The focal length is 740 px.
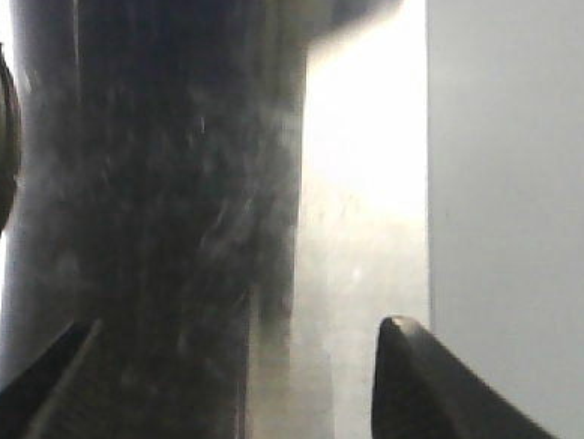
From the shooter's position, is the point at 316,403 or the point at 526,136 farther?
the point at 526,136

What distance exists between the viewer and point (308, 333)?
29.2 cm

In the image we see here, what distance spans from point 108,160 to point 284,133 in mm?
72

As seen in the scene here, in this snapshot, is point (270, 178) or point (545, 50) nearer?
point (270, 178)

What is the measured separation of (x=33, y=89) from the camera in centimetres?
29.5

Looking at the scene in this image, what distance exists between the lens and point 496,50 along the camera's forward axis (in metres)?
1.023

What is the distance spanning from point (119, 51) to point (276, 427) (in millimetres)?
164

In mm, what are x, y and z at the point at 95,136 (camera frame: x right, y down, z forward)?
(-80, -34, 295)

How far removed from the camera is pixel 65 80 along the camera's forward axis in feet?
0.977

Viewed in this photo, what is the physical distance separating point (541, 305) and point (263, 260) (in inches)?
29.17

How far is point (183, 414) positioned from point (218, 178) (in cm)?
9.2

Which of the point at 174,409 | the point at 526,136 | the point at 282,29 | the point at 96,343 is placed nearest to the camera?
the point at 96,343

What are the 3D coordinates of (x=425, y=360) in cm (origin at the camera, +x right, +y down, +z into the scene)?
(1.8, 1.9, 10.4)

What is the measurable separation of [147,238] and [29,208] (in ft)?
0.159

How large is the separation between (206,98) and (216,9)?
0.040 m

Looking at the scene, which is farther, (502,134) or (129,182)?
(502,134)

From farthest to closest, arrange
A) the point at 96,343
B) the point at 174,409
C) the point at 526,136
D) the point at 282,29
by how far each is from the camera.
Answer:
the point at 526,136 > the point at 282,29 > the point at 174,409 > the point at 96,343

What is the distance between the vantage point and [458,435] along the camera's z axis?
0.087 meters

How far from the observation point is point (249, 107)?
303mm

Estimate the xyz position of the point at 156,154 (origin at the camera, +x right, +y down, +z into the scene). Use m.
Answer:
(-0.055, -0.026, 0.296)

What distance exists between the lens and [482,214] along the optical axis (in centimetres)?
97.6

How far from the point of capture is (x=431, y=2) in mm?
320

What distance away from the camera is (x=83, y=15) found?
304 mm
